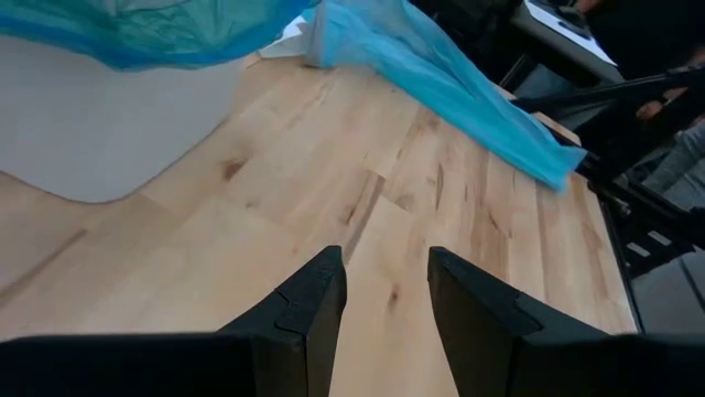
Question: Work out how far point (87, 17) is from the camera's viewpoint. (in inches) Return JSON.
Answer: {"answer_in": 5.5}

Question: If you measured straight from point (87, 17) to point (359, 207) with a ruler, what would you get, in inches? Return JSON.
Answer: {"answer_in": 10.5}

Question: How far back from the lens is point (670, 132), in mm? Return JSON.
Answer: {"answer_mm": 582}

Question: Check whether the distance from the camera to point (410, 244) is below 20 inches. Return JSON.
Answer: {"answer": true}

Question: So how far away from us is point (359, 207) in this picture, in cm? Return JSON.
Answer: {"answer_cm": 37.0}

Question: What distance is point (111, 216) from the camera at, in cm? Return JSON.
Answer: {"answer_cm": 25.8}

